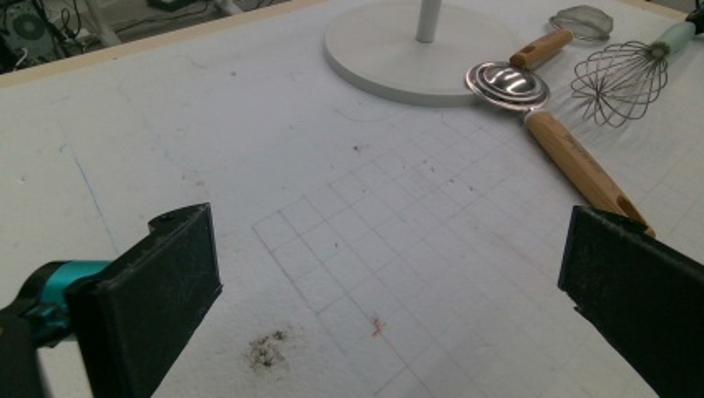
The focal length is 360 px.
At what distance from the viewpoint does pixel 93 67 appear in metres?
0.340

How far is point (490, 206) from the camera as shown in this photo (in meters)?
0.241

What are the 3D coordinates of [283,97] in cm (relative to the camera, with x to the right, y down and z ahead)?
(-6.1, -8.9, 31.5)

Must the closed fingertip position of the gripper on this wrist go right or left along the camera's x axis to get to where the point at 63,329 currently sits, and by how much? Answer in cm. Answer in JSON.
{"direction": "left", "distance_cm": 6.2}

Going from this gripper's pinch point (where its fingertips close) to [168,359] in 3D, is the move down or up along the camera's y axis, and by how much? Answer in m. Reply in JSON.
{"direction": "down", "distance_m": 0.024}

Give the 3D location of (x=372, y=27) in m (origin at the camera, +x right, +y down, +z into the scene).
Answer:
(0.022, -0.185, 0.387)

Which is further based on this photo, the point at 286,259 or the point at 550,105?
the point at 550,105

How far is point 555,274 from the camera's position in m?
0.208

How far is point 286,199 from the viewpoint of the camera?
0.239m

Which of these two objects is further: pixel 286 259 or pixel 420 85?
pixel 420 85

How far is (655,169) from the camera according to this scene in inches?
10.64

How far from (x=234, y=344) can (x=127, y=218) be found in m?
0.113

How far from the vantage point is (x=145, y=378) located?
0.062 metres

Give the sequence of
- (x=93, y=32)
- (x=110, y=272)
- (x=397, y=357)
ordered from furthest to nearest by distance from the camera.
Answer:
(x=93, y=32) > (x=397, y=357) > (x=110, y=272)

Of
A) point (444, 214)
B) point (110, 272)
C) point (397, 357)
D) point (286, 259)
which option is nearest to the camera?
point (110, 272)

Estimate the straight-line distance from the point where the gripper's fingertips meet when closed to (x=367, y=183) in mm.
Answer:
138

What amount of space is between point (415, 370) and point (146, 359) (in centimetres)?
13.8

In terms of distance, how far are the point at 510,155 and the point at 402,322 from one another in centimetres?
16.2

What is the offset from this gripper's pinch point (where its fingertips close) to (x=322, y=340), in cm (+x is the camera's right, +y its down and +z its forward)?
(-2.4, 6.3, 6.5)

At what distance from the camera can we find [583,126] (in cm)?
30.2

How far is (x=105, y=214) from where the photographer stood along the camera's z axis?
226 millimetres

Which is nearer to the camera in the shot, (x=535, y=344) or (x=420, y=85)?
(x=535, y=344)

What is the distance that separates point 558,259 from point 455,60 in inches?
8.54

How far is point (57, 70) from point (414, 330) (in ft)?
1.281

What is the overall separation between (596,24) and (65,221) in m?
0.541

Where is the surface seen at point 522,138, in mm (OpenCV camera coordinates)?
(137, -49, 289)

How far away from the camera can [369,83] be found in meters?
0.319
